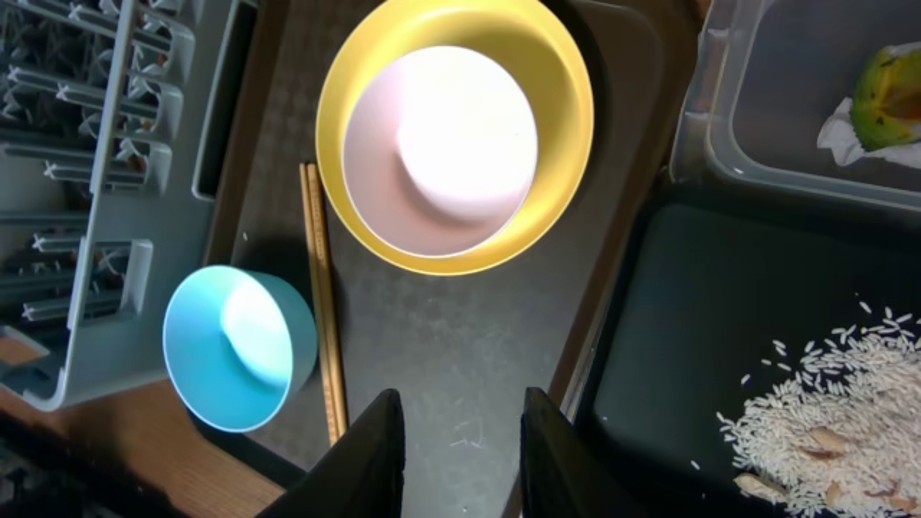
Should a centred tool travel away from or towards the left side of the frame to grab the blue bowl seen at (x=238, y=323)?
towards

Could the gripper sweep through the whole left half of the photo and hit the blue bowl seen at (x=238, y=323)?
yes

